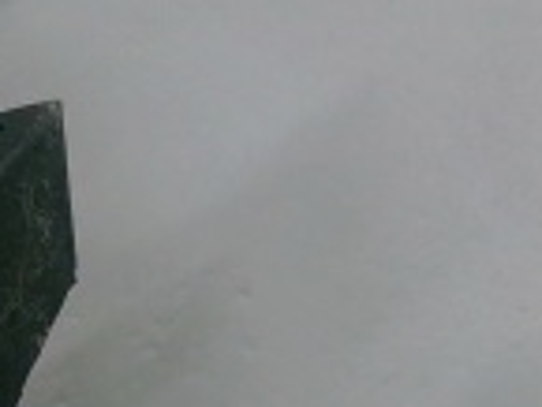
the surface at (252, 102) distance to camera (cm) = 16.8
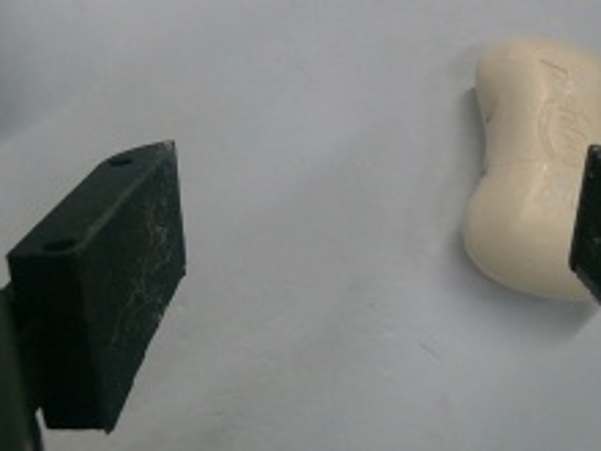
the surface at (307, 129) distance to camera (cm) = 20.5
